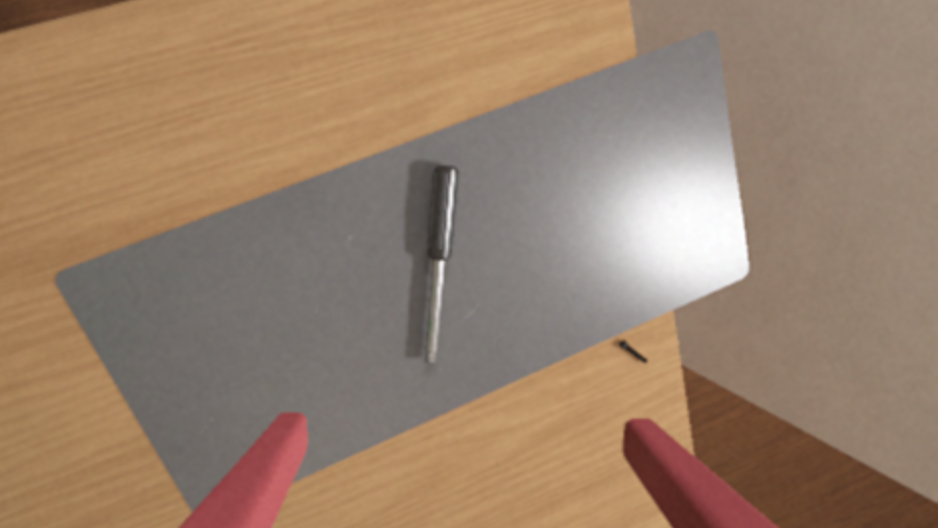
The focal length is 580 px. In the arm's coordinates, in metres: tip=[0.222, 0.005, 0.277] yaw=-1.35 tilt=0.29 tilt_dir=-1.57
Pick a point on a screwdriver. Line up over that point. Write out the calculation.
Screwdriver: pixel (439, 246)
Spot straight below the gripper: (328, 237)
Gap right in the picture ~ 0.080 m
Gap up in the picture ~ -0.006 m
Picture right, in the arm's axes = (cos(yaw), sin(yaw)) = (cos(-1.35), sin(-1.35)) = (0.219, -0.976)
Picture up, in the arm's axes = (-sin(yaw), cos(yaw)) = (0.976, 0.219)
Move = gap right * picture right + gap up * picture up = 0.080 * (0.219, -0.976) + (-0.006) * (0.976, 0.219) = (0.012, -0.079) m
New position = tip + move = (0.222, 0.005) + (0.012, -0.079) = (0.234, -0.074) m
Distance to move = sqrt(0.012**2 + (-0.079)**2) = 0.080 m
Lined up before the move (within 0.02 m)? 0.080 >= 0.02, so no
